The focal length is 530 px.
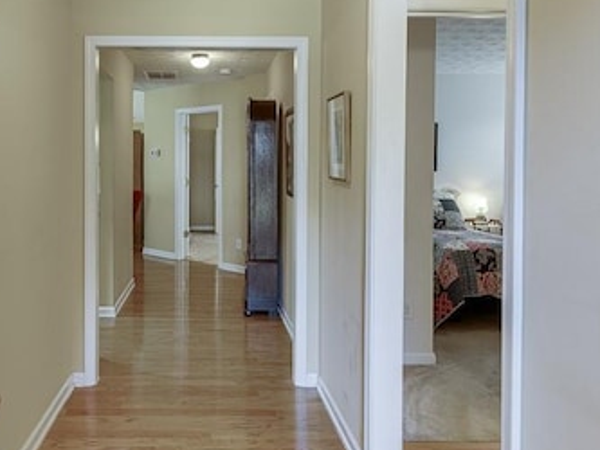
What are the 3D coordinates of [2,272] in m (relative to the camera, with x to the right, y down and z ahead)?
(-1.15, 0.19, 1.90)

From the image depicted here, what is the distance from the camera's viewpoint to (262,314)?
491 centimetres

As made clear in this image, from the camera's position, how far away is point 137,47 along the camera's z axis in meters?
2.96

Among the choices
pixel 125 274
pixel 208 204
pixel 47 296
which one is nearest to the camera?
pixel 47 296

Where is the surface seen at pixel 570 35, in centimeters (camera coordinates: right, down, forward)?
(49, -36, 106)

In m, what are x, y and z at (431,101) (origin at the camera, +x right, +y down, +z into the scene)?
(0.84, -0.83, 3.65)

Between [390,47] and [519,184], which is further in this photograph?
[390,47]

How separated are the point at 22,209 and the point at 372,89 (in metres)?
1.56

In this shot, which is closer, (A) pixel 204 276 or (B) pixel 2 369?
(B) pixel 2 369

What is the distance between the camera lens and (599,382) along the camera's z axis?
3.42ft

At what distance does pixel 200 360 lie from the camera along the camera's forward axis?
3.67m

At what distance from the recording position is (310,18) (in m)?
3.11

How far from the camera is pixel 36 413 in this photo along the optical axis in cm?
241

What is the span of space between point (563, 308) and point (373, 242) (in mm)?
1108

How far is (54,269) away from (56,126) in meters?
0.76

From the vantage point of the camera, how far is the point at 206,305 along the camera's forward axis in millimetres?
5052

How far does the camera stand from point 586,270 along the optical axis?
3.49 ft

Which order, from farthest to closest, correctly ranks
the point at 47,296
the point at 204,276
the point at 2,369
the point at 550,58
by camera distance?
the point at 204,276, the point at 47,296, the point at 2,369, the point at 550,58

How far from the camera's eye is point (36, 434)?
241 cm

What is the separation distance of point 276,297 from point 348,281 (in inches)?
91.8

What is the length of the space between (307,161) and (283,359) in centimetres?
144

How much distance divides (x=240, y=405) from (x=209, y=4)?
231 cm
